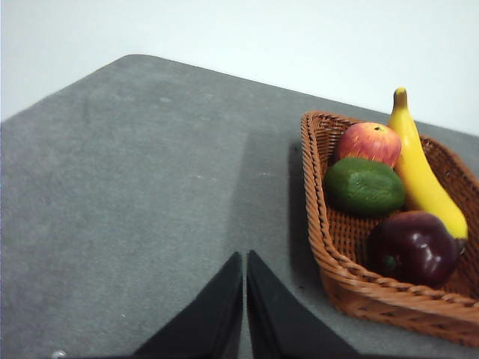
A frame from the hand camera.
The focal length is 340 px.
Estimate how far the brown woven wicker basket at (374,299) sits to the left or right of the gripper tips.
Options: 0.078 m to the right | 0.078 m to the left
0.078 m to the right
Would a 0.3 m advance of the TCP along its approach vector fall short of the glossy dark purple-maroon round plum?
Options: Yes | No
No
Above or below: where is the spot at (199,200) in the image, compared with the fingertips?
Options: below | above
above
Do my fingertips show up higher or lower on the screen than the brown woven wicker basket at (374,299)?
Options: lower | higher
higher
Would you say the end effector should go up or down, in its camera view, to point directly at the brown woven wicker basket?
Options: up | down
down
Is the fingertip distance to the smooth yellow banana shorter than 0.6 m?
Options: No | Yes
Yes
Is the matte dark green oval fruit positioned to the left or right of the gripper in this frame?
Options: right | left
right
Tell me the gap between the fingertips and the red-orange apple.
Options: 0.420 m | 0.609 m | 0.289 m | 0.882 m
0.289 m
